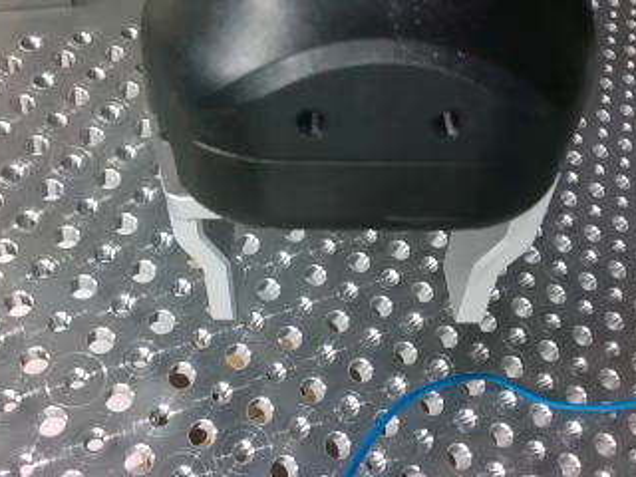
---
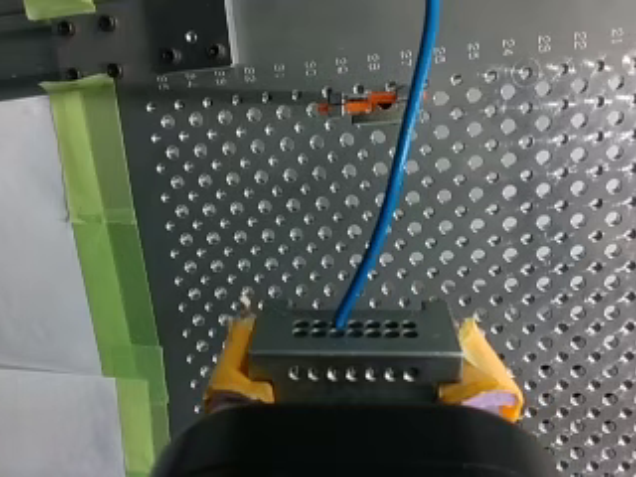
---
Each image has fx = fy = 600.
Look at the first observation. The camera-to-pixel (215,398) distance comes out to one hundred ninety-six millimetres.
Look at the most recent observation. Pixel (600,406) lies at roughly three hundred eighty-seven millimetres from the camera.
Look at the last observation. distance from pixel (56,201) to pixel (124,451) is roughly two hundred two millimetres
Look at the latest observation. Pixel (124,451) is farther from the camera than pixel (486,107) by one hundred sixteen millimetres.
